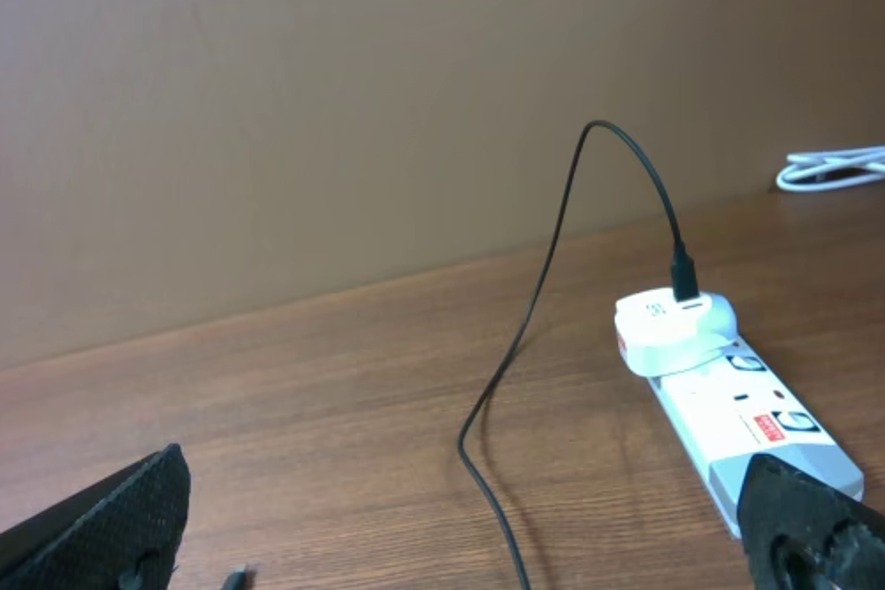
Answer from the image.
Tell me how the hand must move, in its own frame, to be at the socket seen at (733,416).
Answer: 14.2cm to the right / 12.5cm down / 17.3cm forward
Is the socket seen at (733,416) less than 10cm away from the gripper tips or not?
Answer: No
